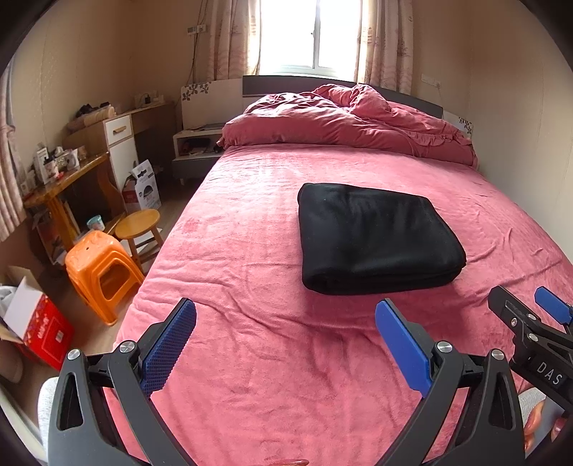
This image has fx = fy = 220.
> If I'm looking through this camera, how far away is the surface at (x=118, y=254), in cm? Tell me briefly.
Close to 70.7 cm.
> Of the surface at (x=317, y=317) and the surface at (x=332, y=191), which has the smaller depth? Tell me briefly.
The nearer one is the surface at (x=317, y=317).
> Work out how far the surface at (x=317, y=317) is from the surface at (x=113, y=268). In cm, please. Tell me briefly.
Around 109.7 cm.
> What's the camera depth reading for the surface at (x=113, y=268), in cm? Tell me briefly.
Maybe 86.9 cm.
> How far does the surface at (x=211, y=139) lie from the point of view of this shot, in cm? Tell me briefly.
Roughly 160.9 cm.
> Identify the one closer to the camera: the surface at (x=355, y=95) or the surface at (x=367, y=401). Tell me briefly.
It looks like the surface at (x=367, y=401) is nearer.
